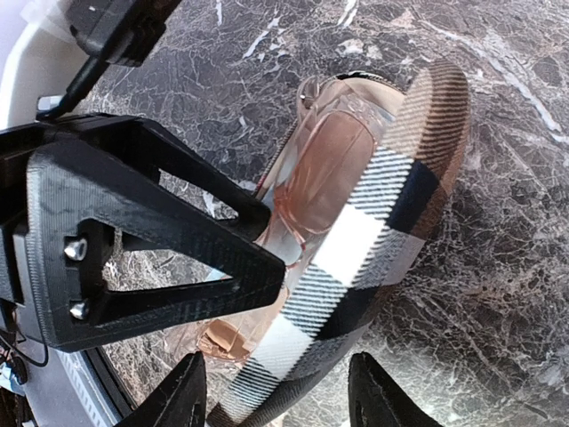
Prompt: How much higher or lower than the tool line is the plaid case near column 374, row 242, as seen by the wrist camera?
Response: Up by 5.3 centimeters

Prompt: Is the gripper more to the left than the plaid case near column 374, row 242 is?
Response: Yes

